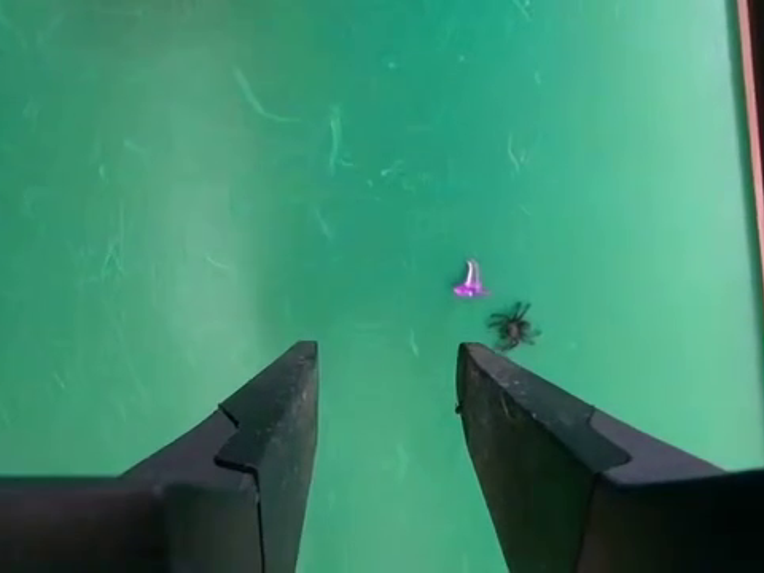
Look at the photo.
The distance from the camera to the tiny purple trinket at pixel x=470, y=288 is 32.6 cm.
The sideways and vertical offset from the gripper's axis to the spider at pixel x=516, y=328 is 9.3 cm right and 8.5 cm down.
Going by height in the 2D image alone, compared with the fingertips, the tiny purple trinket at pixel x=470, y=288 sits higher.
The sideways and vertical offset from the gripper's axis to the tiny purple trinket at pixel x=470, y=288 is 6.2 cm right and 6.0 cm down.
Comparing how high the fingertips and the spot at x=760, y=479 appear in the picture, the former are higher.
